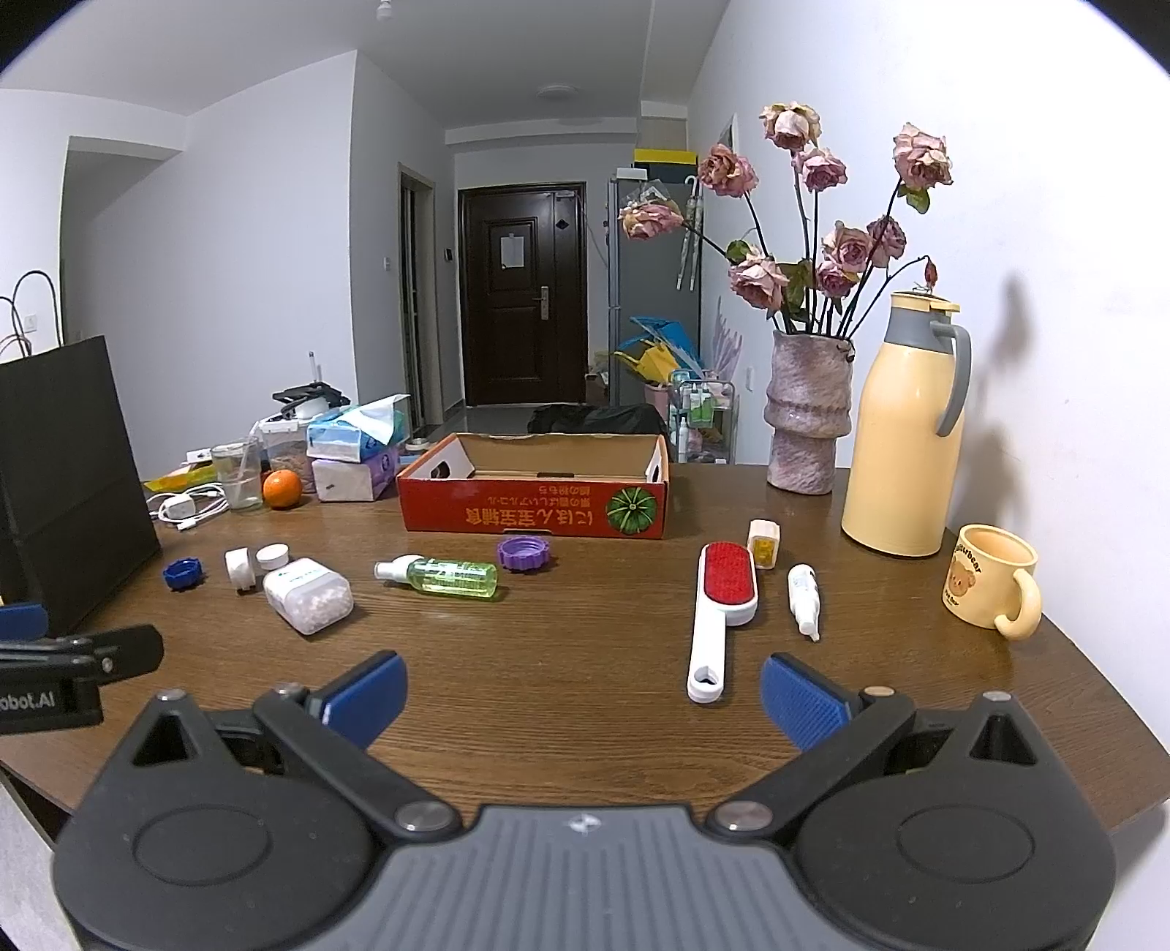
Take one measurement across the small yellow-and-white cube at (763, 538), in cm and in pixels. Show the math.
Real span ≈ 5.7 cm
Opposite edges: (760, 570), (765, 520)
Span in the image = sqrt((765 - 760)^2 + (570 - 520)^2) = 50 px
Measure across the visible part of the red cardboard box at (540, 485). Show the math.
Real span ≈ 33.3 cm
Opposite edges: (399, 485), (669, 486)
Span in the image = sqrt((669 - 399)^2 + (486 - 485)^2) = 270 px
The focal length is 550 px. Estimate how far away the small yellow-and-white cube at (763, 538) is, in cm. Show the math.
Distance from the camera = focal length * real span / span in the image = 550 * 5.7 / 50 = 62.7 cm
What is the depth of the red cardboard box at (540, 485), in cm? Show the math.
Distance from the camera = focal length * real span / span in the image = 550 * 33.3 / 270 = 67.8 cm
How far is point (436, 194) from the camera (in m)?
3.932
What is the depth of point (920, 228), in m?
0.747
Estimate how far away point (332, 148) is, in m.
2.318
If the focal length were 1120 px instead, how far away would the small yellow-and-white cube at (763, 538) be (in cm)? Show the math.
Distance from the camera = focal length * real span / span in the image = 1120 * 5.7 / 50 = 127.7 cm
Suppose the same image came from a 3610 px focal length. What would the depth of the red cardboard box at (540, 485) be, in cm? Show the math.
Distance from the camera = focal length * real span / span in the image = 3610 * 33.3 / 270 = 445.2 cm
